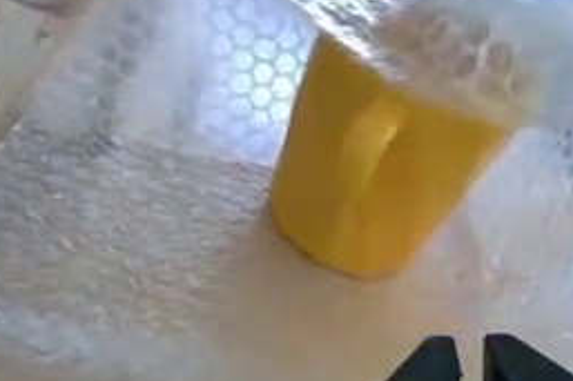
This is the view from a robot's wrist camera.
To push the yellow mug off the nearer of the photo's left and right edges, which side of it do I poke, left or right?
Answer: left
To turn away from the yellow mug, should the wrist camera pan left or right?
Answer: left
